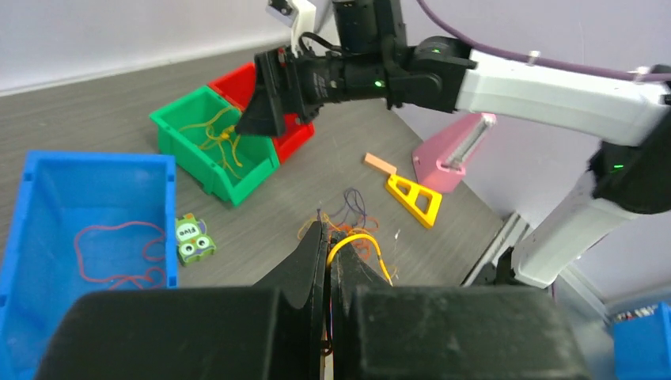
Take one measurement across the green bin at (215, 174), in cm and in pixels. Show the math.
Actual size ~ 18.6 cm
Edge pixels: (170, 104), (259, 185)
Size in the image = sqrt((259 - 170)**2 + (185 - 104)**2) = 120 px
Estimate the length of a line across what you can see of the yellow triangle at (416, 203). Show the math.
Actual size ~ 11.5 cm
Edge pixels: (388, 191), (437, 212)
Size in the image = sqrt((437 - 388)**2 + (212 - 191)**2) = 53 px
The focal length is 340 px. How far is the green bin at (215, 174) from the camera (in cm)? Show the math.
Depth = focal length * actual size / size in the image = 340 * 18.6 / 120 = 52.7 cm
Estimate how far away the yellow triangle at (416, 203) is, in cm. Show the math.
Depth = focal length * actual size / size in the image = 340 * 11.5 / 53 = 73.8 cm
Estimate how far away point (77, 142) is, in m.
0.524
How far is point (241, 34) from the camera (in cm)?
78.8
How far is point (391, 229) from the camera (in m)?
0.671
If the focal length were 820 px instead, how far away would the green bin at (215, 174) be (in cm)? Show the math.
Depth = focal length * actual size / size in the image = 820 * 18.6 / 120 = 127.1 cm
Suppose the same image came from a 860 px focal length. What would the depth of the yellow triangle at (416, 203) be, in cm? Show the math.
Depth = focal length * actual size / size in the image = 860 * 11.5 / 53 = 186.6 cm
